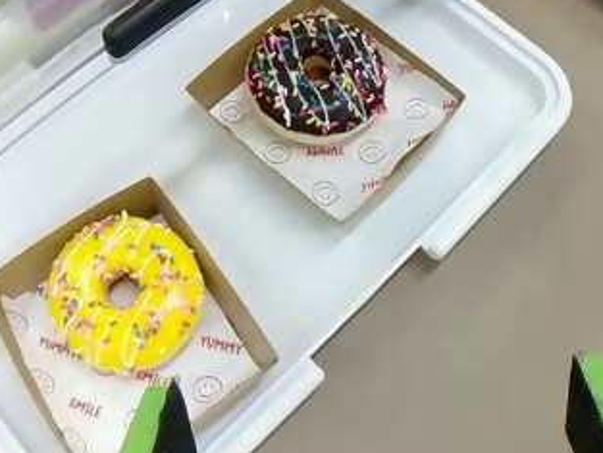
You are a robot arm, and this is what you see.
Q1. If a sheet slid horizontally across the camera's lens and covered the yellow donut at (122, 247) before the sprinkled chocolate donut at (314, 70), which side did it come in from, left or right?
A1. Left.

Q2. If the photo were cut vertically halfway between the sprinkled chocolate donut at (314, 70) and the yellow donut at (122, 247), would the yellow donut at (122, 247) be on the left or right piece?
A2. Left.

